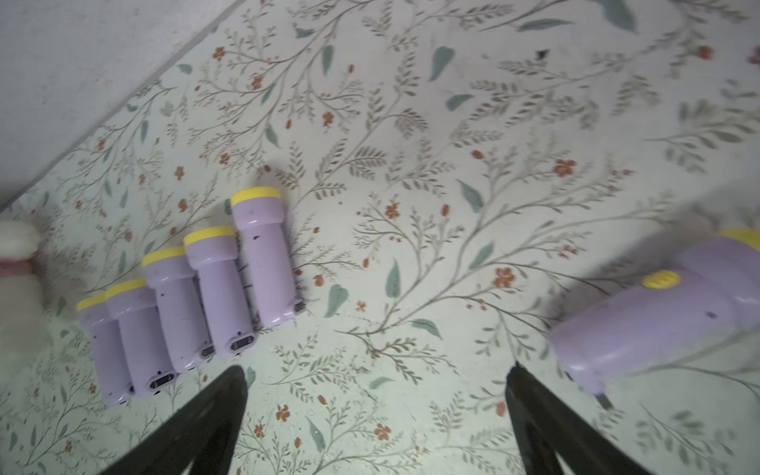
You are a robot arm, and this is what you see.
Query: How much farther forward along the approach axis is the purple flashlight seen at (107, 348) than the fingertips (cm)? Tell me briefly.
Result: Roughly 15.7 cm ahead of the tips.
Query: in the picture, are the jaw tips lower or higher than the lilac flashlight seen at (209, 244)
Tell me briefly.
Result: In the picture, the jaw tips appear lower than the lilac flashlight seen at (209, 244).
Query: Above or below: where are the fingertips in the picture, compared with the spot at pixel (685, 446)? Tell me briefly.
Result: The fingertips appear above the spot at pixel (685, 446) in the picture.
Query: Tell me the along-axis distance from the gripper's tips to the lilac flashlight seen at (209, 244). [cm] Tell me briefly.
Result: Approx. 16.8 cm.
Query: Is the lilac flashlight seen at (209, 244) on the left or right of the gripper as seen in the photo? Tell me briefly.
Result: Confirmed: left.
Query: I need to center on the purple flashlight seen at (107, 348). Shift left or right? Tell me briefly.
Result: Left, that's it.
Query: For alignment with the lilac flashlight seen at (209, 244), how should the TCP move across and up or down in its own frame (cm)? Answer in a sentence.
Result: The gripper should go 16.8 cm left and 4.0 cm down.
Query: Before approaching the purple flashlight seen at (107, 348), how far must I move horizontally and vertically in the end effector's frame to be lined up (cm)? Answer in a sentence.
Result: Move 31.9 cm left and 16.6 cm down.
